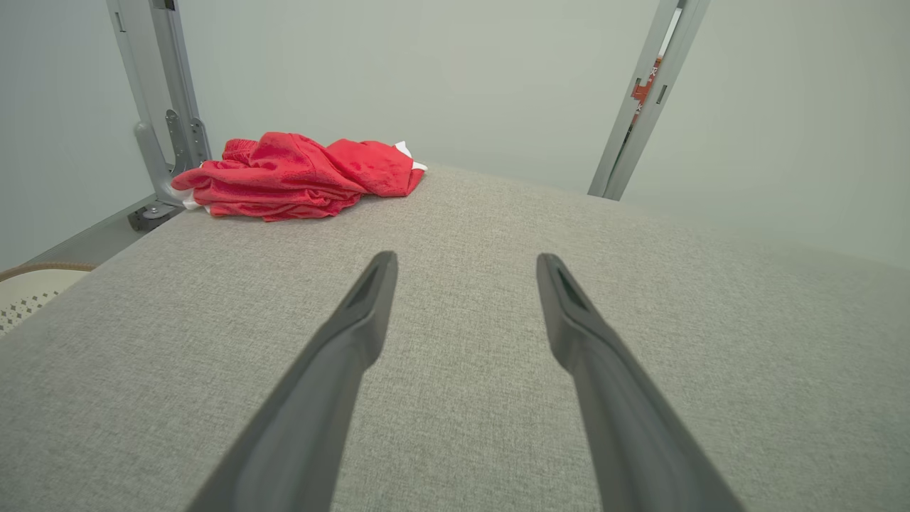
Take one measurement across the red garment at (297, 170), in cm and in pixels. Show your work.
Actual size ~ 7.6 cm
Endpoints: (297, 134), (297, 217)
Size in the image = 217 - 134 = 83 px
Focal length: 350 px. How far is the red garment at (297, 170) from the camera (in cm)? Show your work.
Depth = focal length * actual size / size in the image = 350 * 7.6 / 83 = 32.0 cm
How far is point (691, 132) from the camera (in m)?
0.69
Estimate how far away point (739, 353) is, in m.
0.25
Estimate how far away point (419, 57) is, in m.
0.70
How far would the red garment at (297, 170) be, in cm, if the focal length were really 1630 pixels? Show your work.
Depth = focal length * actual size / size in the image = 1630 * 7.6 / 83 = 149.3 cm
